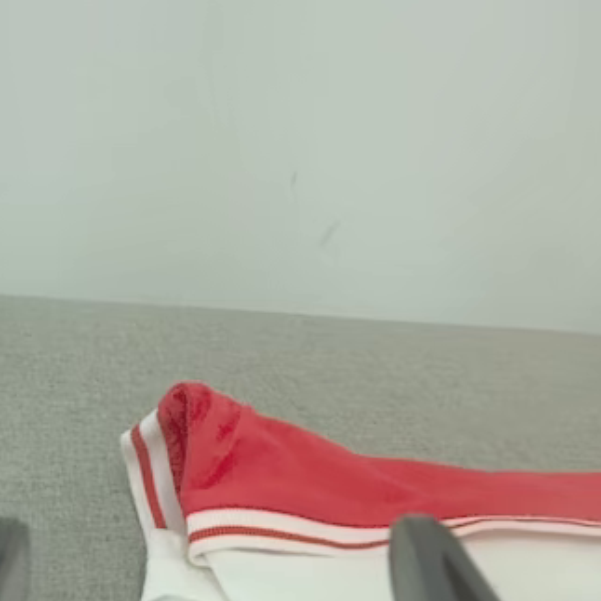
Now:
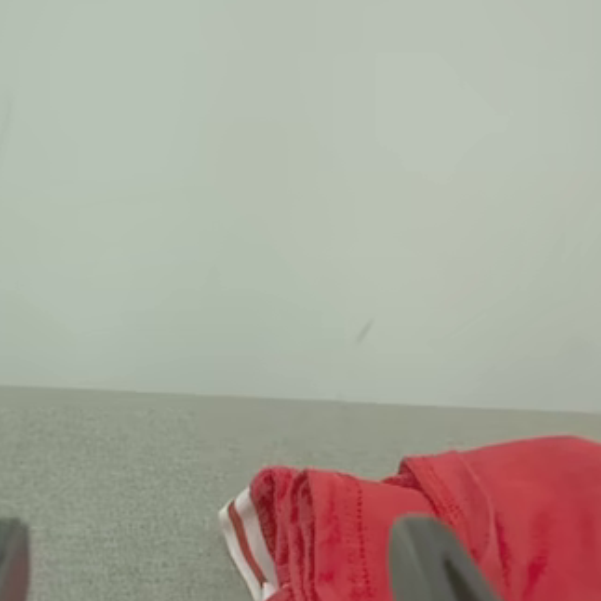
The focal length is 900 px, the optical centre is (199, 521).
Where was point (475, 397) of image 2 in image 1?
[443, 308]
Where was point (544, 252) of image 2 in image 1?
[525, 150]
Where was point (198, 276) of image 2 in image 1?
[147, 165]
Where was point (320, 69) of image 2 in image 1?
out of view
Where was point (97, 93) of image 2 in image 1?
out of view
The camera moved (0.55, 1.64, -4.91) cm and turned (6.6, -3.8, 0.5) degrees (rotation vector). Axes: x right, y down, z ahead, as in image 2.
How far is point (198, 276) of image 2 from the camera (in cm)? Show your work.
Match in image 1: (147, 165)
Lens distortion: small
With the camera's turn undone = (147, 165) rotated by (-6.6, 3.8, -0.5) degrees = (205, 281)
Shift in x = 205 - 198 = 7 px, too small to triangulate
Depth by eye ≈ 66.9 cm
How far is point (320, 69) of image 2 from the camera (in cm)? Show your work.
Match in image 1: out of view, so can't triangulate
Depth by eye ≈ 61.2 cm
